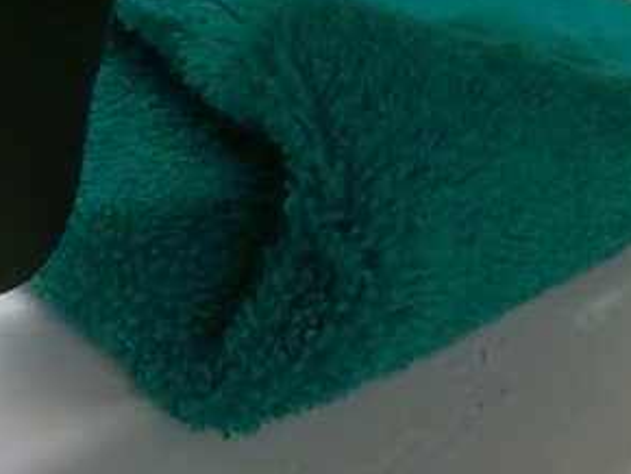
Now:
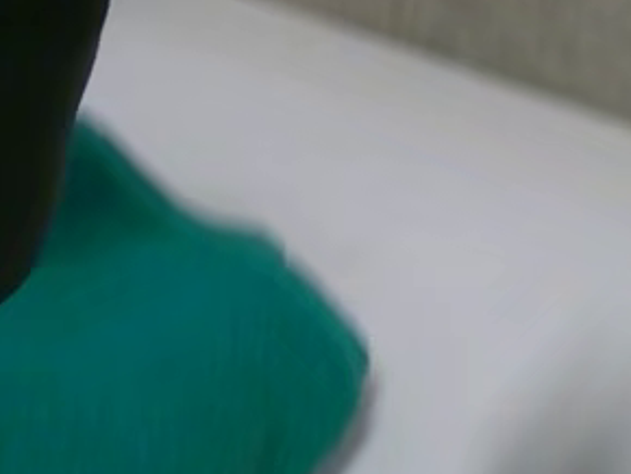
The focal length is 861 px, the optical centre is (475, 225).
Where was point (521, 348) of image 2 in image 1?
out of view
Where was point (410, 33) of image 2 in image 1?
out of view
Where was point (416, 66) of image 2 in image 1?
out of view
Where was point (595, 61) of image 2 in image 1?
out of view
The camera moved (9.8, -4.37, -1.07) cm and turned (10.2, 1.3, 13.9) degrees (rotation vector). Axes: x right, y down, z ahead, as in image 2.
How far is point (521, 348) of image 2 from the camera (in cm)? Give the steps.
Same point in image 1: out of view, so can't triangulate
Depth: about 31.8 cm
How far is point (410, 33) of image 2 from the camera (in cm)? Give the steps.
Same point in image 1: out of view, so can't triangulate
Depth: about 71.9 cm
